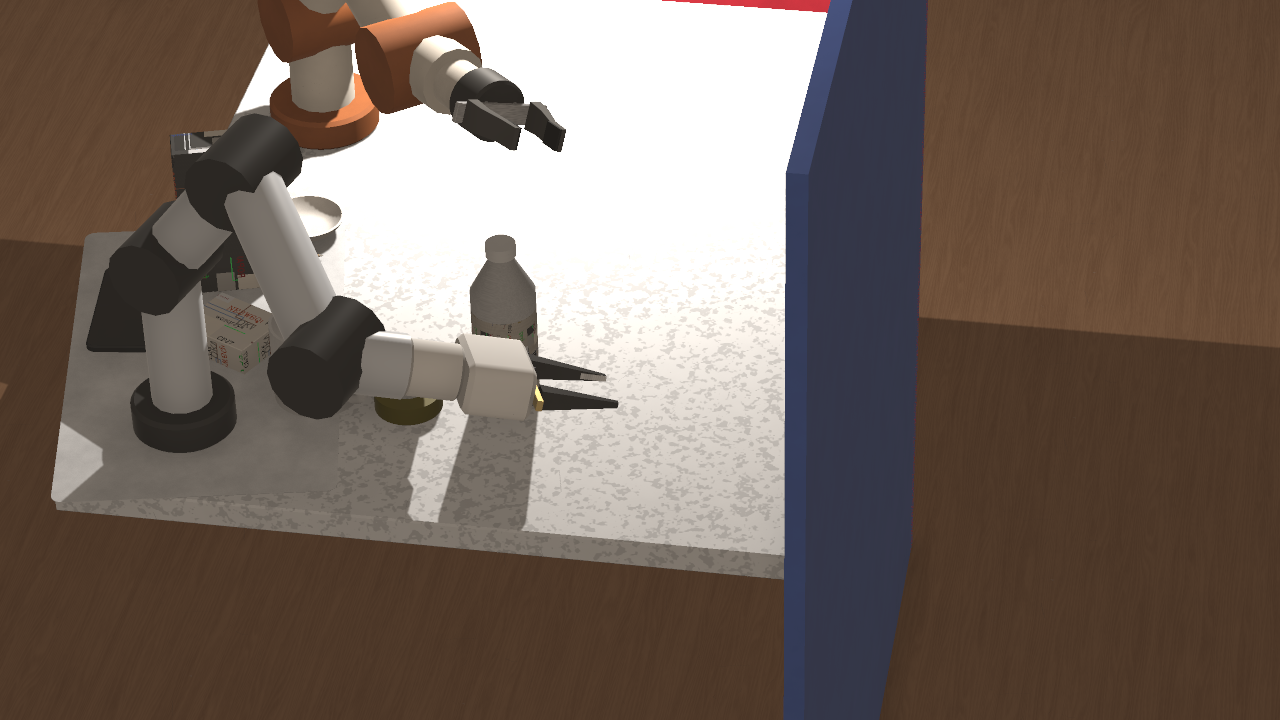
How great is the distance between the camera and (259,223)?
3.47 m

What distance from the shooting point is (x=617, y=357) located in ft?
12.59

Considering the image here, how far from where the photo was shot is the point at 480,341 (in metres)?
3.46

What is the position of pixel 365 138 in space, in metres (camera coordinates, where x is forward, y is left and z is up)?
(4.175, 0.301, 0.243)

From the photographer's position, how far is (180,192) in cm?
386.5

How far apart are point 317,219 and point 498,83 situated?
40.5 centimetres

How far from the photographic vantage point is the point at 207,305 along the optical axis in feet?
12.70

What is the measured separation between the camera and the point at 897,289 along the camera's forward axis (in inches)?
169.01

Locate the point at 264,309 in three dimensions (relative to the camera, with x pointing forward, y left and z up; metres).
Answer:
(3.915, 0.386, 0.052)

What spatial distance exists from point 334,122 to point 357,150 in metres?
0.04

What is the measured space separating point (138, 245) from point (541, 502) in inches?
17.90

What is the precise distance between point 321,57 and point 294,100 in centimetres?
7.7

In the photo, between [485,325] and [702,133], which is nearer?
[485,325]

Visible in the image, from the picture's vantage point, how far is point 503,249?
3674 millimetres

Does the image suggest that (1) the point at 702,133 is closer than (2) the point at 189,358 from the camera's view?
No

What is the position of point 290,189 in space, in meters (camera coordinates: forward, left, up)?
(4.096, 0.376, 0.184)

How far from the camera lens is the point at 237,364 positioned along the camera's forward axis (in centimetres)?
382.2

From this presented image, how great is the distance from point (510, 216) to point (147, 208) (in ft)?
5.08

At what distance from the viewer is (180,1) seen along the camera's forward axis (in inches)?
234.30

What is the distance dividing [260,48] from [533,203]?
185.5 cm

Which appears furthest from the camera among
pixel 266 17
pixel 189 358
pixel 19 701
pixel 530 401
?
pixel 19 701

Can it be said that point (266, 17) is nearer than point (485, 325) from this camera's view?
No

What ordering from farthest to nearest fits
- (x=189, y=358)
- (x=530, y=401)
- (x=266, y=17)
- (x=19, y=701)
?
1. (x=19, y=701)
2. (x=266, y=17)
3. (x=189, y=358)
4. (x=530, y=401)
